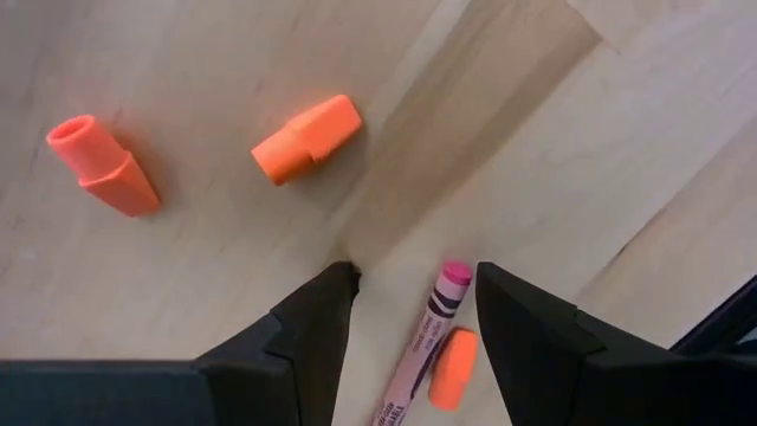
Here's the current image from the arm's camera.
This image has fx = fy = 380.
Relative to the claw's center line in the wrist camera, how far up or down is the pink crayon at (428, 331)? Reply in plain English.
To bring the jaws onto the pink crayon at (428, 331) vertically in the wrist view, the gripper should travel 1.3 cm down.
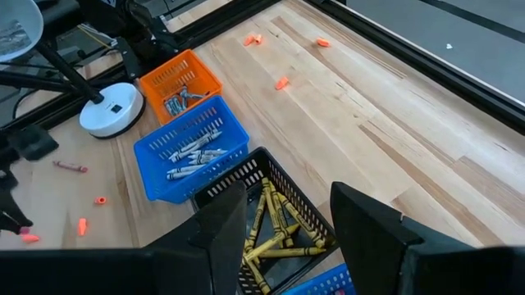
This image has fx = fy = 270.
Relative to the claw's center line in the wrist camera, how far up or down is the black basket at (275, 215)? Reply in plain English.
To bring the jaws onto the black basket at (275, 215) vertically in the wrist view, the gripper should travel 14.2 cm down.
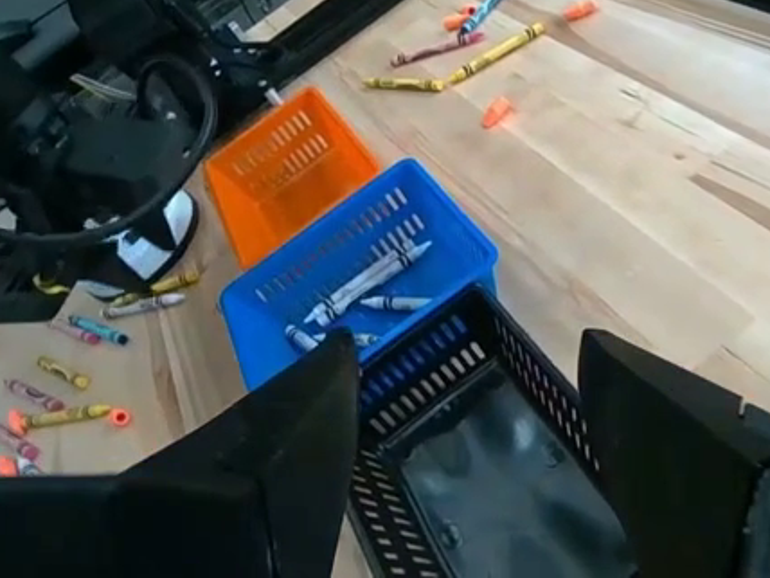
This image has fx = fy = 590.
Relative to the claw's center line in the wrist camera, how far up or down is the black basket at (511, 470)? Reply in plain English.
To bring the jaws onto the black basket at (511, 470) vertically in the wrist view, the gripper should travel 14.9 cm down.
